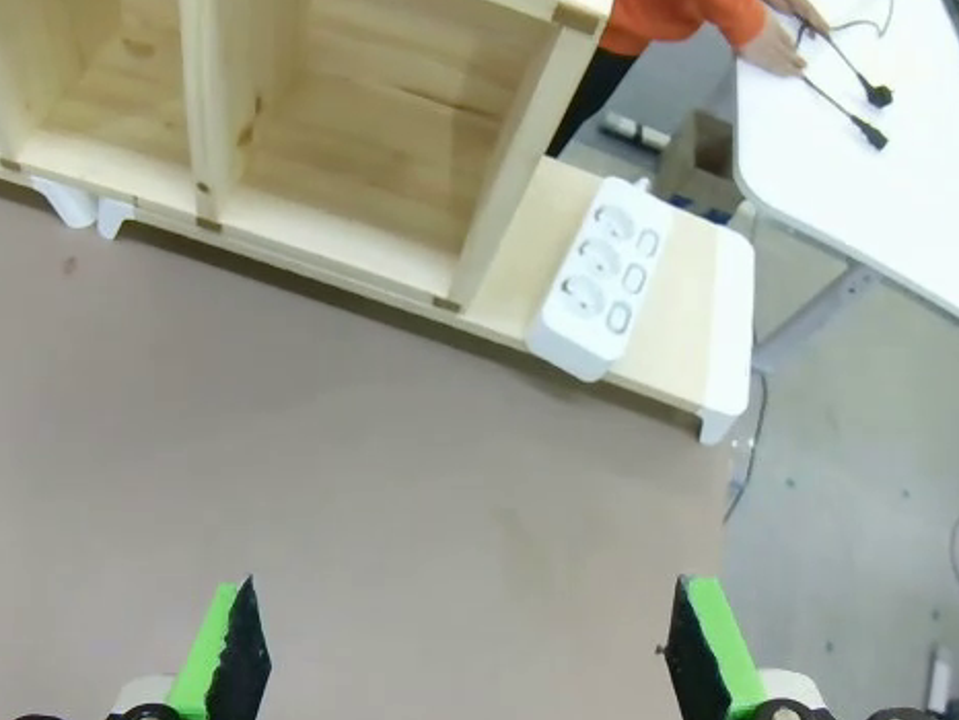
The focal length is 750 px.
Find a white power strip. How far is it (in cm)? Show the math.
Location: (581, 330)
Opposite edges: (564, 257), (645, 297)
Span in pixels = √((645 - 564)² + (297 - 257)²) = 90 px
Actual span ≈ 7.0 cm
Depth = focal length × actual span / span in pixels = 750 × 7.0 / 90 = 58.3 cm
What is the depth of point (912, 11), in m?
1.199
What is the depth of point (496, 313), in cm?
56.9
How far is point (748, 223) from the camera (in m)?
2.035
